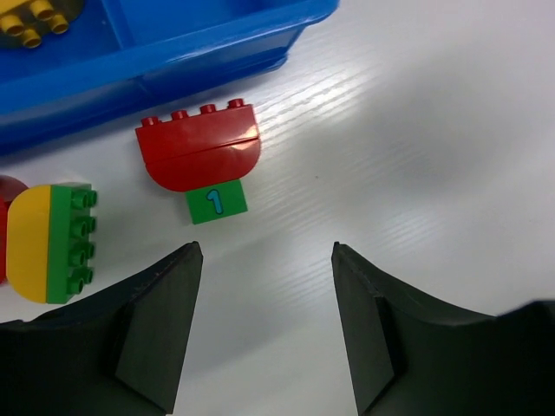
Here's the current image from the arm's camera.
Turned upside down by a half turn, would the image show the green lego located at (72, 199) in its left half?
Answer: no
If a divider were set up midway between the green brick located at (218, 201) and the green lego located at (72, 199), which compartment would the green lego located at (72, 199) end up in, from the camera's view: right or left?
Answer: left
